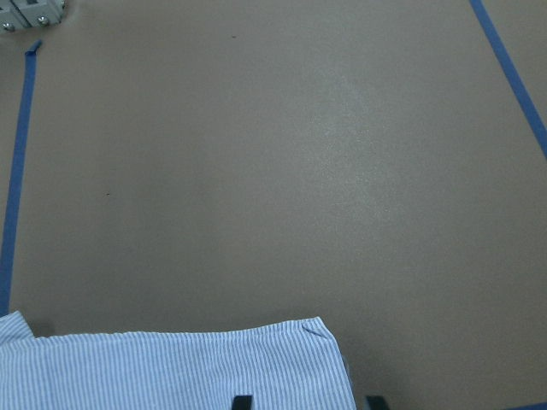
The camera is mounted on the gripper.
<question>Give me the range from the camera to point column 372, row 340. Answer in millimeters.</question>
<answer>243 mm</answer>
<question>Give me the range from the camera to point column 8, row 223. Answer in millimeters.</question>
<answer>296 mm</answer>
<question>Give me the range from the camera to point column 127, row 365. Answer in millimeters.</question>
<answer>247 mm</answer>
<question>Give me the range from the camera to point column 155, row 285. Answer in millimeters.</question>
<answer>268 mm</answer>
